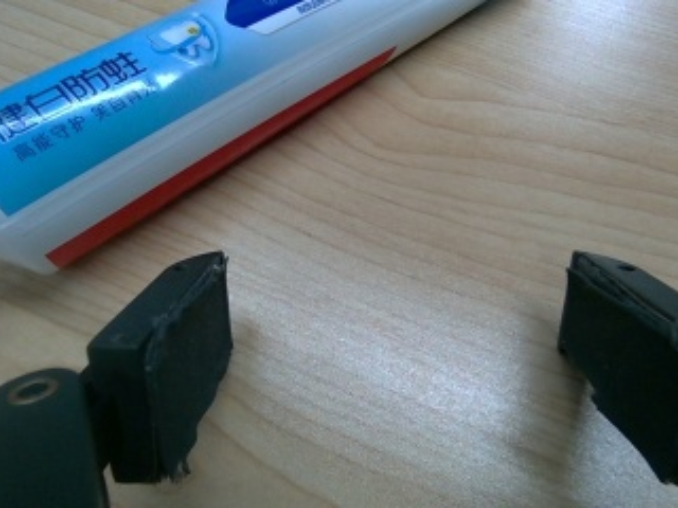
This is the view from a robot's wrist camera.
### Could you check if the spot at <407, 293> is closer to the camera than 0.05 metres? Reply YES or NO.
NO

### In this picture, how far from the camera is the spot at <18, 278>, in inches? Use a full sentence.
The spot at <18, 278> has a depth from the camera of 4.7 inches.

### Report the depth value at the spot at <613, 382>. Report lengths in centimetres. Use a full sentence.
From where the picture was taken, the spot at <613, 382> is about 7.3 centimetres away.

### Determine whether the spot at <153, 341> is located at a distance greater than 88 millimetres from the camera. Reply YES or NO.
NO

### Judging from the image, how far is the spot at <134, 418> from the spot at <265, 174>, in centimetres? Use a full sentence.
The segment joining the spot at <134, 418> and the spot at <265, 174> has a length of 8.2 centimetres.

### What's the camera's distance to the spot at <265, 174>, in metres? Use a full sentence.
The spot at <265, 174> lies at roughly 0.131 metres from the camera.

